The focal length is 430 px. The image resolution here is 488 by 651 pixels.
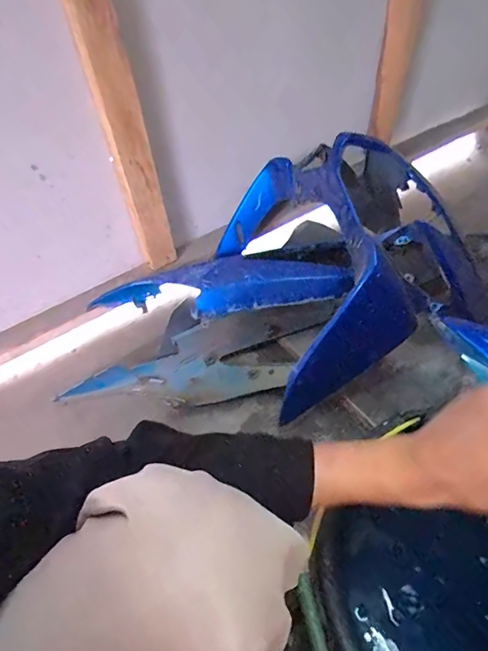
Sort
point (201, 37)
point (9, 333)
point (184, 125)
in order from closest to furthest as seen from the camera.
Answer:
1. point (9, 333)
2. point (201, 37)
3. point (184, 125)

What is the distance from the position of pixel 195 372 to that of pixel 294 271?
0.925ft

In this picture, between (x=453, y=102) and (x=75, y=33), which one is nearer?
(x=75, y=33)

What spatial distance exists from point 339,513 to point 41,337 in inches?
24.25

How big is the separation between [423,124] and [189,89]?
78.9cm

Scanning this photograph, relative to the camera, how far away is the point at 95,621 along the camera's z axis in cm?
20.6

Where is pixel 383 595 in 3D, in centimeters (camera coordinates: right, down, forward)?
(16.1, 31.0, 49.8)

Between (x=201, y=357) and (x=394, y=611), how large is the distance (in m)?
0.52

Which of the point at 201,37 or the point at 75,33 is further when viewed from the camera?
the point at 201,37

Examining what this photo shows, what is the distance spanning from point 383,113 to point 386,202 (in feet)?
1.06

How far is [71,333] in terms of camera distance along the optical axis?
0.85 metres

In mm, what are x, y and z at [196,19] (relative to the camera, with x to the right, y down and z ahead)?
(-95, -608, 860)

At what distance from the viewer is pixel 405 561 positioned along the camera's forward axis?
1.707 ft

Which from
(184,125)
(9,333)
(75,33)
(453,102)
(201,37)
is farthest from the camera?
(453,102)

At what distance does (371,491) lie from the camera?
33.5 centimetres

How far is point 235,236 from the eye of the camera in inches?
35.44

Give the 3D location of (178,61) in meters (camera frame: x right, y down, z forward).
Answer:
(-0.140, -0.561, 0.921)

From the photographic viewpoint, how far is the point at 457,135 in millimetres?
1233

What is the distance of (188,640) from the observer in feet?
0.59

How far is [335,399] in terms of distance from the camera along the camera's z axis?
79.7 centimetres

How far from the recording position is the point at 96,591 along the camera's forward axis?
21.3cm

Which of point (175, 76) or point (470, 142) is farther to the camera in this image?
point (470, 142)

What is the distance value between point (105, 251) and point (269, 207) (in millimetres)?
396
